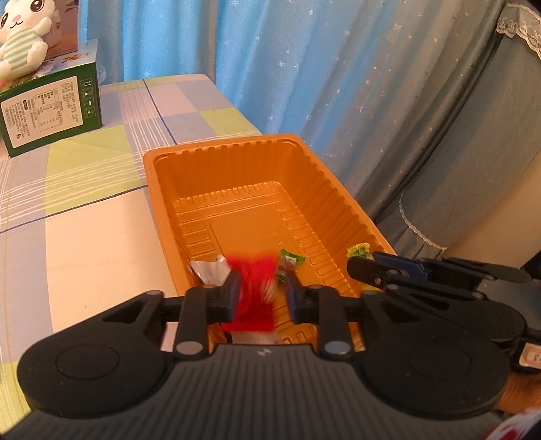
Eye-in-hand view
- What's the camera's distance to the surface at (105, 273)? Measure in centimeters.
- Depth: 22.8cm.
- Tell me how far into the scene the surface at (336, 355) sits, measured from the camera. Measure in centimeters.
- It's about 5.7cm away.
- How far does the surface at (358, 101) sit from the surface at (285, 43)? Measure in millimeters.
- The distance is about 397mm.
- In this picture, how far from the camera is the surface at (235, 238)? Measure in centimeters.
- Estimated at 29.9cm.
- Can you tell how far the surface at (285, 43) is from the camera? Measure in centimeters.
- 62.1cm, roughly.
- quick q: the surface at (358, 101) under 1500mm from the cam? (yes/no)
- yes
